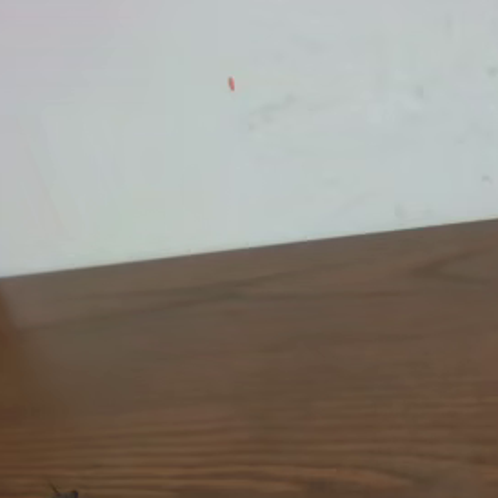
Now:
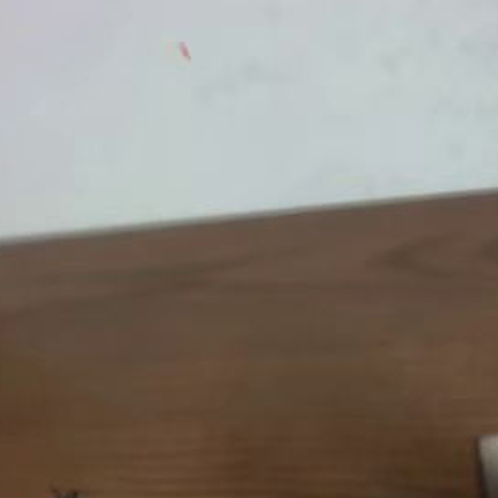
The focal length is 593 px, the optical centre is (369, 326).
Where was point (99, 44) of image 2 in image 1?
[157, 81]
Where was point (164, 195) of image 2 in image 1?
[205, 225]
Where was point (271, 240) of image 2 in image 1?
[304, 262]
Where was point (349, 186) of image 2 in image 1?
[381, 214]
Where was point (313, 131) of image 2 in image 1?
[348, 160]
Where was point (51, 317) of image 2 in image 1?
[88, 326]
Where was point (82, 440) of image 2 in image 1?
[104, 422]
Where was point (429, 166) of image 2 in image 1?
[459, 193]
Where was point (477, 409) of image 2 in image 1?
out of view
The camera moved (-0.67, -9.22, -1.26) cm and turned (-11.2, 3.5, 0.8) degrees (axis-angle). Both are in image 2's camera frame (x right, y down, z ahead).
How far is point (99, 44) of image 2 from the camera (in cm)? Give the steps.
In image 1: (157, 81)
Lens distortion: small
Corrected for the turn = (157, 81) rotated by (11.2, -3.5, -0.8) degrees = (84, -74)
Shift in y = -74 - 44 = -118 px
Pixels from centre = -74 - 326 = -400 px
Depth = (focal length * move down - pixels from centre * move ahead) / shift = (593 * (-9.22) - (-400) * (-1.26)) / (-118) = (-5467.46 - 504) / (-118) = -5971.46 / (-118) = 50.6 cm
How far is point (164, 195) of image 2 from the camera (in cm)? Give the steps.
In image 1: (205, 225)
Lens distortion: small
Corrected for the turn = (205, 225) rotated by (11.2, -3.5, -0.8) degrees = (152, 99)
Shift in y = 99 - 195 = -96 px
Pixels from centre = 99 - 326 = -227 px
Depth = (focal length * move down - pixels from centre * move ahead) / shift = (593 * (-9.22) - (-227) * (-1.26)) / (-96) = (-5467.46 - 286.02) / (-96) = -5753.48 / (-96) = 59.9 cm
